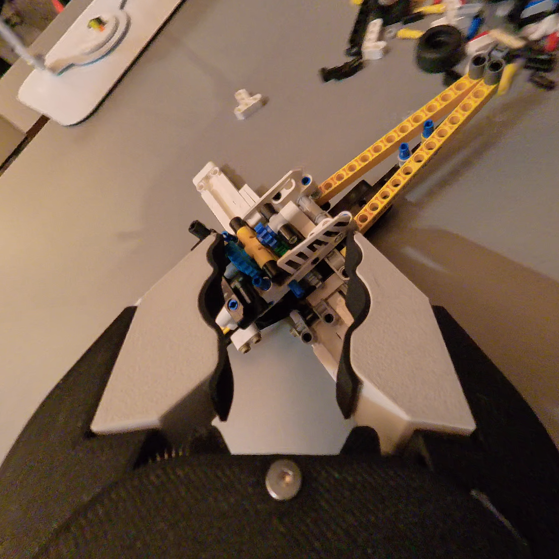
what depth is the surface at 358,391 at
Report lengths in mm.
71
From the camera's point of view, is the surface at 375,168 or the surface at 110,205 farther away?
surface at 110,205
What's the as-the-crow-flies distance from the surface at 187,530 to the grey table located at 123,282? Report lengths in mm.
227
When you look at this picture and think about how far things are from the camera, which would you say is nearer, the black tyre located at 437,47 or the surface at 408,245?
surface at 408,245
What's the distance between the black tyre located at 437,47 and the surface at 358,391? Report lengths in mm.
254
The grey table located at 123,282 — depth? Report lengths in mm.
243
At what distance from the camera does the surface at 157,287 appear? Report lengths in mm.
103
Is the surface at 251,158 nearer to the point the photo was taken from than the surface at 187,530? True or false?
false
